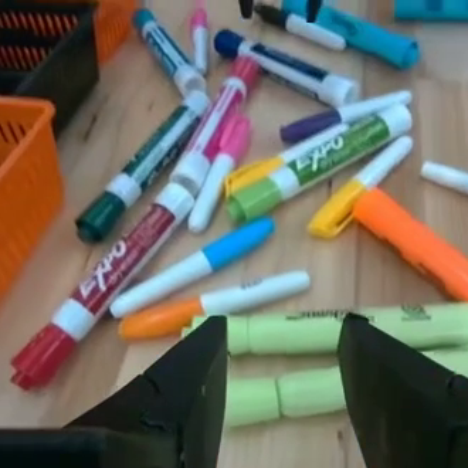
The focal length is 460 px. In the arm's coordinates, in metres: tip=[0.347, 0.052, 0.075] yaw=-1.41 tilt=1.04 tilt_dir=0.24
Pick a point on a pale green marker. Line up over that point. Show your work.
Pale green marker: at (411, 326)
Where the gripper would land: (303, 449)
Offset right in the image ≈ 0.047 m
Offset up in the image ≈ 0.040 m
Image right, in the arm's axes = (cos(yaw), sin(yaw)) = (cos(-1.41), sin(-1.41)) = (0.160, -0.987)
Image up, in the arm's axes = (-sin(yaw), cos(yaw)) = (0.987, 0.160)
Move = offset right * image right + offset up * image up = 0.047 * (0.160, -0.987) + 0.040 * (0.987, 0.160) = (0.047, -0.040) m
New position = tip + move = (0.347, 0.052) + (0.047, -0.040) = (0.394, 0.012) m
Distance to move = sqrt(0.047^2 + (-0.040)^2) = 0.062 m
Lined up already (within 0.02 m)? 0.062 >= 0.02, so no
